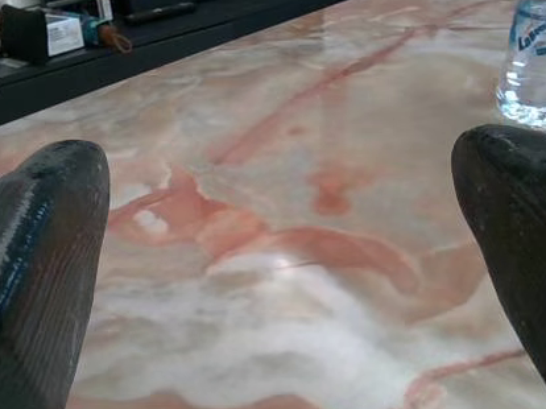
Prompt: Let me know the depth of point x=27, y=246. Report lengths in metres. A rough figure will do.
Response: 0.06 m

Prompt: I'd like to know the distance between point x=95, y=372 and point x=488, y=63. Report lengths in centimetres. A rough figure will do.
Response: 36 cm

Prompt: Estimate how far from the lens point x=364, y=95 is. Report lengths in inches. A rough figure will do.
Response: 15 in

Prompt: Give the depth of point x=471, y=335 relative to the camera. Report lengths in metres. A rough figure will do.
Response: 0.19 m

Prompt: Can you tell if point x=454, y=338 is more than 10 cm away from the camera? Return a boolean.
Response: true

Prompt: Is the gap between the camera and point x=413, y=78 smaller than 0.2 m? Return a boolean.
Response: false

